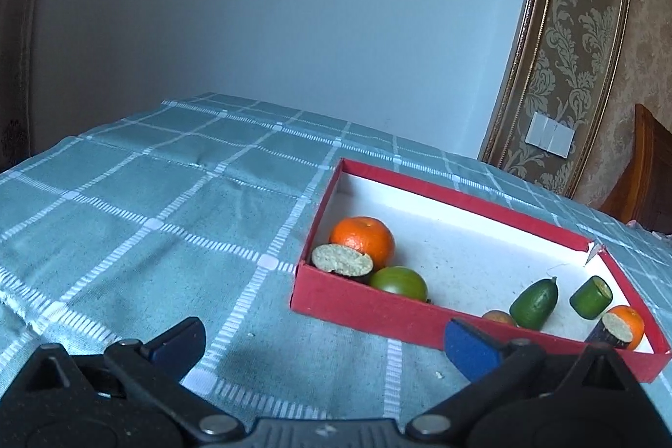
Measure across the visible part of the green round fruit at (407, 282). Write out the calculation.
True span: about 3.1 cm
Opposite edges: (374, 273), (426, 288)
Span in the image = sqrt((426 - 374)^2 + (288 - 273)^2) = 54 px
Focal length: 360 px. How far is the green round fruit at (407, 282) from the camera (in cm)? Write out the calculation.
Depth = focal length * true span / span in the image = 360 * 3.1 / 54 = 20.7 cm
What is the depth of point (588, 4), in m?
0.646
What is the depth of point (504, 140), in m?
0.832
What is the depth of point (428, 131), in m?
0.879
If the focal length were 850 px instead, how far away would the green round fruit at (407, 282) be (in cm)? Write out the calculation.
Depth = focal length * true span / span in the image = 850 * 3.1 / 54 = 48.8 cm
